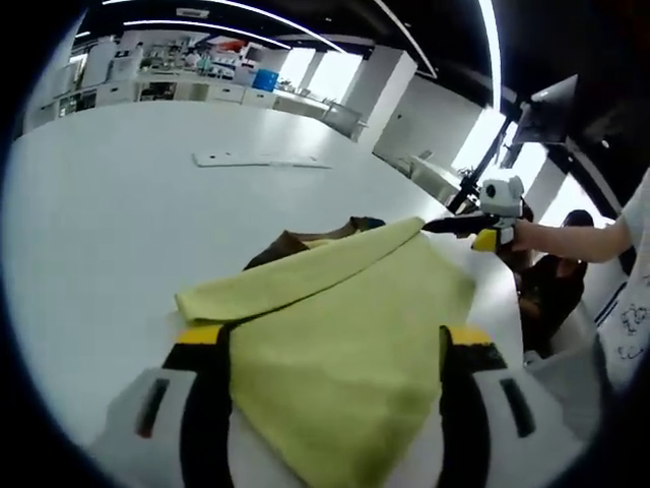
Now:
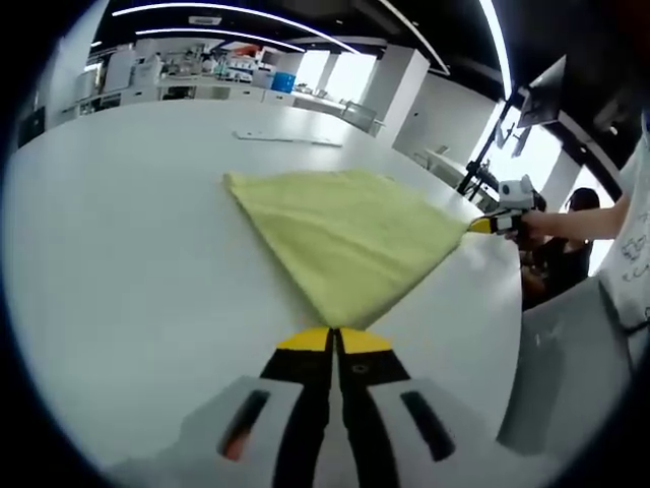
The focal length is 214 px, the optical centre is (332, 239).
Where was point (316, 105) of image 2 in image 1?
[298, 105]
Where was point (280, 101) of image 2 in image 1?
[261, 100]
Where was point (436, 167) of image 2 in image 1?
[419, 173]
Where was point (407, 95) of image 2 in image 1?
[392, 97]
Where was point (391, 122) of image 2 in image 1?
[374, 124]
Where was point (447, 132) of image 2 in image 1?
[431, 136]
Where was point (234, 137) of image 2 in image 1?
[192, 165]
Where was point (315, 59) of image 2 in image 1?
[300, 57]
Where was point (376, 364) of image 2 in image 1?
on the gripper
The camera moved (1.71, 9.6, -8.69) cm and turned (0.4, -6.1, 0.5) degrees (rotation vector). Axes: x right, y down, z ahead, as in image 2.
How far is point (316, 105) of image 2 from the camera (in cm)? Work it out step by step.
Match in image 1: (298, 105)
Lens distortion: too large to triangulate
Depth by eye ~ 258.9 cm
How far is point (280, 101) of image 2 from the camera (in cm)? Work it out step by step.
Match in image 1: (261, 100)
Lens distortion: too large to triangulate
Depth by eye ~ 204.2 cm
